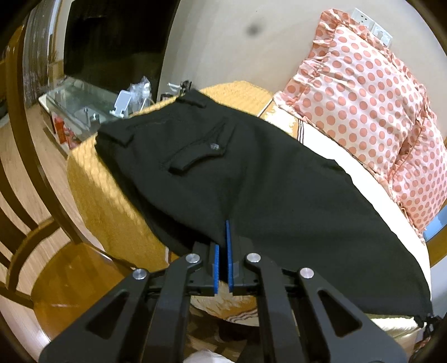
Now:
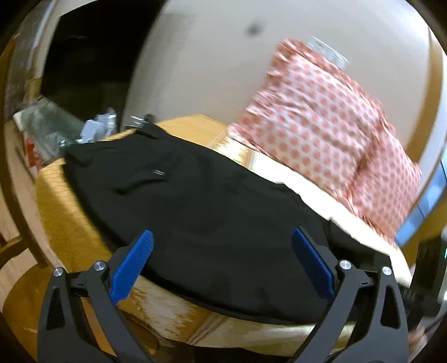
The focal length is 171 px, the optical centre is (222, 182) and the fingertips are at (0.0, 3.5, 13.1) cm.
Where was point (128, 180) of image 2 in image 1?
[183, 157]
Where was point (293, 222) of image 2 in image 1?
[347, 203]
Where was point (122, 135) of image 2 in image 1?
[162, 105]
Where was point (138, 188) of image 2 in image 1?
[194, 166]
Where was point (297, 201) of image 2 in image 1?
[348, 182]
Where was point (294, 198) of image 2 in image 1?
[346, 178]
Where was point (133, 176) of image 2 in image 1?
[187, 151]
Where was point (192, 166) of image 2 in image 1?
[248, 138]
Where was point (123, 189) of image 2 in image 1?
[180, 169]
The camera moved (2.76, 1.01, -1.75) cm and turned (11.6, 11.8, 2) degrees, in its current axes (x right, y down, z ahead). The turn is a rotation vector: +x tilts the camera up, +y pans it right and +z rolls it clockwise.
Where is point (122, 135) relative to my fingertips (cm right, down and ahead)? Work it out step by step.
Same point in image 1: (162, 105)
Lens distortion: too large to triangulate
Depth ≈ 26.0 cm
Right of the camera ≈ -17.8 cm
Down from the camera ≈ -8.3 cm
From the fingertips = (right, down, depth) - fingertips = (-17.8, -8.3, 26.0) - (0.0, 3.5, 13.1) = (-17.8, -11.8, 12.9) cm
Between the fingers? no
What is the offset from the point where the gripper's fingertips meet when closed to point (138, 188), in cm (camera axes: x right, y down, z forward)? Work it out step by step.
Same point in image 1: (194, 166)
Lens distortion: too large to triangulate
Depth ≈ 14.7 cm
Right of the camera ≈ -7.9 cm
Down from the camera ≈ 0.6 cm
From the fingertips = (right, down, depth) - fingertips = (-7.9, 0.6, 14.7) - (0.0, 3.5, 13.1) = (-7.9, -2.9, 1.6) cm
Between the fingers? no
